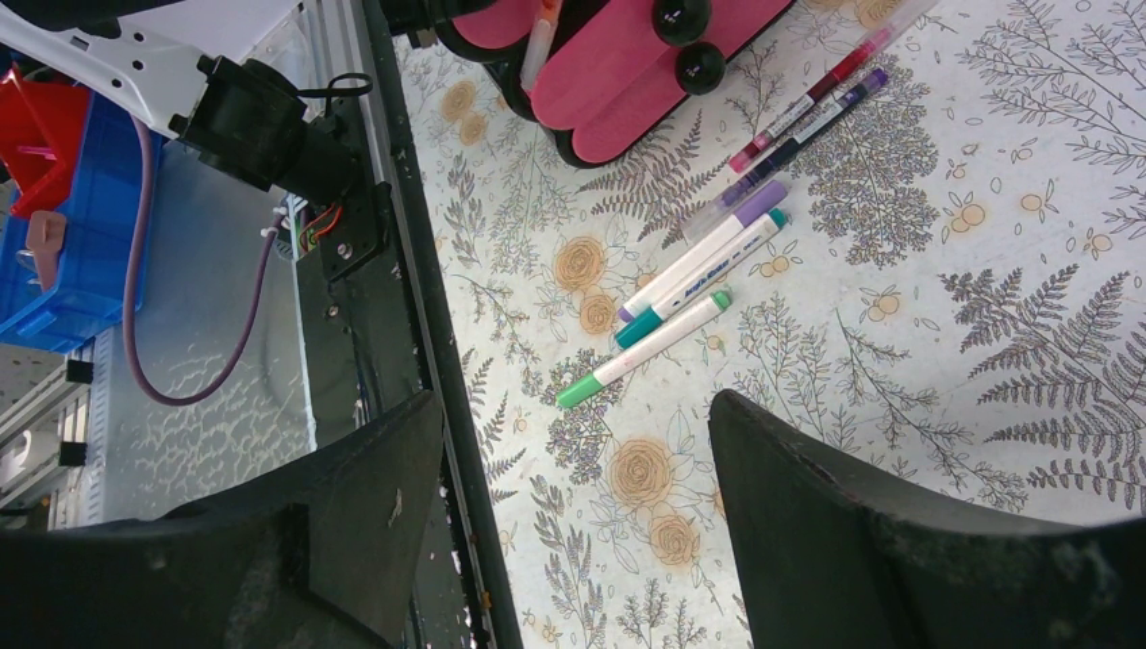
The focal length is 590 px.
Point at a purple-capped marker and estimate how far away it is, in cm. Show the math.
Pixel: (765, 199)
Opposite edges: (619, 315), (781, 185)
Apparent span = sqrt((781 - 619)**2 + (315 - 185)**2) = 208 px
Real span ~ 12.2 cm
Distance = focal length * real span / apparent span = 590 * 12.2 / 208 = 34.6 cm
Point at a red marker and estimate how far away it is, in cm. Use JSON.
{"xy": [833, 81], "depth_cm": 34.0}
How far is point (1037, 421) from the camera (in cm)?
26.1
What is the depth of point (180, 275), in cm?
67.5
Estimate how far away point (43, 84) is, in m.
0.72
